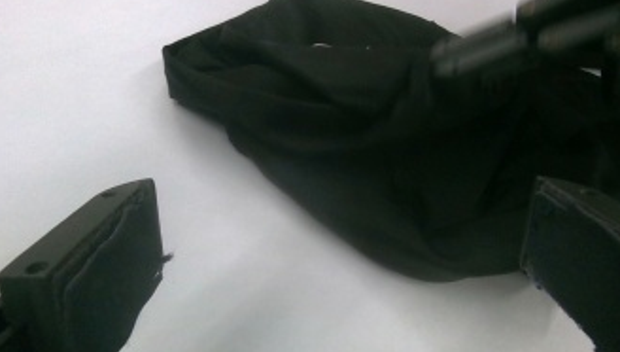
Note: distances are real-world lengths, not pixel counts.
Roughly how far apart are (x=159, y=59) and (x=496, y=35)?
17.1 centimetres

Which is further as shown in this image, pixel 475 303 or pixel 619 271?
pixel 475 303

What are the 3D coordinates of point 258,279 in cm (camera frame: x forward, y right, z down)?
(16.2, -2.1, 4.1)

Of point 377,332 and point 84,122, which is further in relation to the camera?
point 84,122

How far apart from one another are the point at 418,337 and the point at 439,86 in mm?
105

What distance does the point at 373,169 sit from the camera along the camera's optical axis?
19.1 centimetres

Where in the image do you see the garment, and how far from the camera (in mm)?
(344, 133), 192 mm

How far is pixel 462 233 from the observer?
18.2cm

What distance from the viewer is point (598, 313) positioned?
0.07m

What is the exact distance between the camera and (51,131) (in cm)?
18.5

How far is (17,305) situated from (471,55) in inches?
6.83

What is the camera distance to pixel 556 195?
0.272ft

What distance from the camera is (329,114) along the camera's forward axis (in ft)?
0.63

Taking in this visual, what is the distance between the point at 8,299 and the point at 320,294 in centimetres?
11.8

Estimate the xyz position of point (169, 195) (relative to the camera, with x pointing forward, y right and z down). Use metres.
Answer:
(0.176, -0.061, 0.009)

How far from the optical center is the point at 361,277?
0.17m

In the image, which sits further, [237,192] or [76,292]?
[237,192]

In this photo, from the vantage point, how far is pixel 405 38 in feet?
0.89
